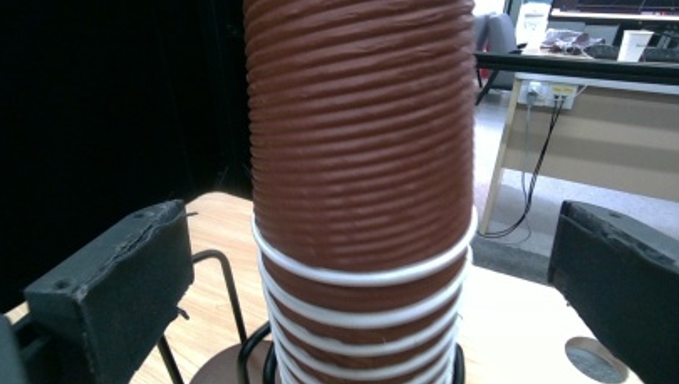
The distance from the camera to the beige desk at (606, 148) is 123.7 cm.
In this image, the depth of the spot at (371, 181) is roughly 10.5 cm.
In the comparison between the spot at (274, 364) and the spot at (292, 108), the closer to the camera is the spot at (292, 108).
The spot at (274, 364) and the beige desk at (606, 148) are 143.2 cm apart.
The distance between the camera and the spot at (294, 106) comes out to 10.2 cm.
The spot at (52, 153) is at a depth of 90.8 cm.
Straight-line distance, the spot at (200, 321) to the spot at (394, 309): 31.5 cm.
